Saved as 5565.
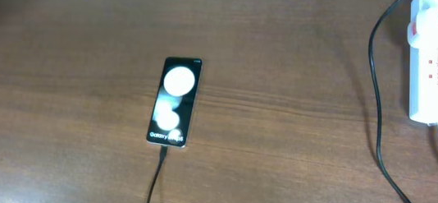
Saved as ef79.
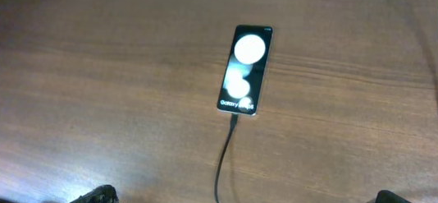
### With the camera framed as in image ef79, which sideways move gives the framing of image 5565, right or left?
right

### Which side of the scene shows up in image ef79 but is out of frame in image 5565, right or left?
left

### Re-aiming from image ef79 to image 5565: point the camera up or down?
up

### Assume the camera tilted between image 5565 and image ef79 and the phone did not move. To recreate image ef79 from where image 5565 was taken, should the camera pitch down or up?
down

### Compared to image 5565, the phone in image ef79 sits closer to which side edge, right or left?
right

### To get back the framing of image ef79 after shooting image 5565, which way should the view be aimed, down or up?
down

